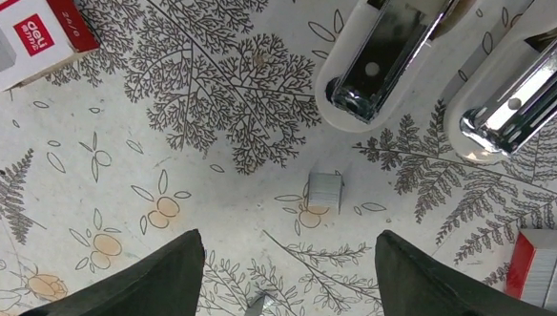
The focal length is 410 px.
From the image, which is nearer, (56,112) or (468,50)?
(468,50)

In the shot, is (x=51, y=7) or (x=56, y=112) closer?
(x=51, y=7)

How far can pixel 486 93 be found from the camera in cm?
12.7

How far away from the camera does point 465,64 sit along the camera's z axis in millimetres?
136

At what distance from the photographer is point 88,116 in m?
0.159

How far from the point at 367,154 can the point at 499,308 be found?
0.274 ft

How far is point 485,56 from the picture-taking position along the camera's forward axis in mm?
134

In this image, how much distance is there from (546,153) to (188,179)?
0.435 ft

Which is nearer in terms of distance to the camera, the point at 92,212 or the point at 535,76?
the point at 535,76

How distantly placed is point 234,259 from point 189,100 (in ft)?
0.228

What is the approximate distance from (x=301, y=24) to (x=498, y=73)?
0.207 ft

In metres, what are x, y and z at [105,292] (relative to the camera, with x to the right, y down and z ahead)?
(-0.037, 0.029, 0.087)

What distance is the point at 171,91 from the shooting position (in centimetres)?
15.1

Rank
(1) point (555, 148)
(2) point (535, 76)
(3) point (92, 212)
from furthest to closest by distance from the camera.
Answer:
(3) point (92, 212), (1) point (555, 148), (2) point (535, 76)

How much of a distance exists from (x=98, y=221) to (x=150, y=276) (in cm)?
9.3

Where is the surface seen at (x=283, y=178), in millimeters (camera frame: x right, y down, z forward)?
(2, 8, 158)

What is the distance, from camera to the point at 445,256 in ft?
0.533

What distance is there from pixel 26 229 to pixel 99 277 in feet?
0.124

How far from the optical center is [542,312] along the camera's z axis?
0.073 meters

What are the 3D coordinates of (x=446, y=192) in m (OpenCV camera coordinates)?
(0.063, 0.013, 0.152)

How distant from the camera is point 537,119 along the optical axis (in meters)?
0.121

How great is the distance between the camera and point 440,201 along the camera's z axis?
0.505 ft

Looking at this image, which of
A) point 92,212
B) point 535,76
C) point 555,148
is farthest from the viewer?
point 92,212
